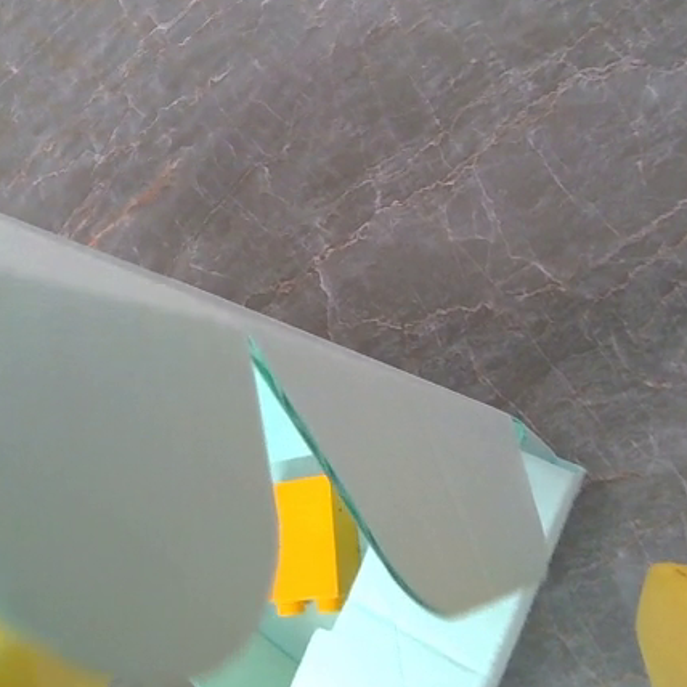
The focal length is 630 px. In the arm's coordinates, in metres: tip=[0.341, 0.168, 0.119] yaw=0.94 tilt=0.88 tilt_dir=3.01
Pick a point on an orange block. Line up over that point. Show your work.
Orange block: pixel (318, 549)
Spot straight below the gripper: (561, 567)
Error right in the picture ≈ -0.072 m
Error up in the picture ≈ 0.005 m
Picture right, in the arm's axes = (cos(yaw), sin(yaw)) = (cos(0.94), sin(0.94)) = (0.590, 0.808)
Picture up, in the arm's axes = (-sin(yaw), cos(yaw)) = (-0.808, 0.590)
Move = error right × picture right + error up × picture up = -0.072 × (0.590, 0.808) + 0.005 × (-0.808, 0.590) = (-0.047, -0.055) m
Target = tip + move = (0.341, 0.168) + (-0.047, -0.055) = (0.294, 0.113) m
Distance to move = √((-0.047)² + (-0.055)²) = 0.072 m
Already lined up (within 0.02 m)? 0.072 ≥ 0.02, so no
